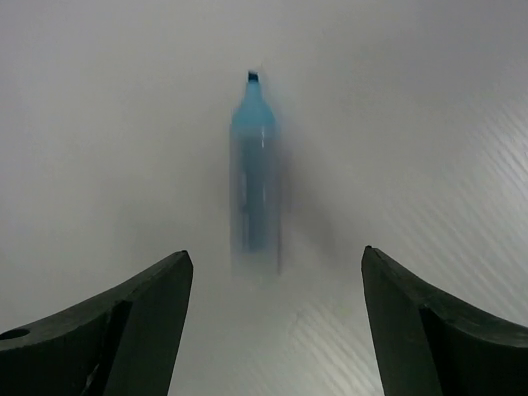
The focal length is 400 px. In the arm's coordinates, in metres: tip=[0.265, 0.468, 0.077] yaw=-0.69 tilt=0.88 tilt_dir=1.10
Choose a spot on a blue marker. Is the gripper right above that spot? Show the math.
Blue marker: pixel (253, 129)
Going straight down, the gripper lands at: (305, 242)
Gap right in the picture ≈ -0.024 m
Gap up in the picture ≈ 0.056 m
Picture right, in the arm's axes = (cos(yaw), sin(yaw)) = (cos(-0.69), sin(-0.69)) = (0.771, -0.637)
Picture up, in the arm's axes = (-sin(yaw), cos(yaw)) = (0.637, 0.771)
Move = gap right * picture right + gap up * picture up = -0.024 * (0.771, -0.637) + 0.056 * (0.637, 0.771) = (0.017, 0.058) m
Target = tip + move = (0.265, 0.468) + (0.017, 0.058) = (0.282, 0.526) m
Length of the move = sqrt(0.017^2 + 0.058^2) = 0.060 m
Lined up (within 0.02 m)? 0.060 >= 0.02, so no
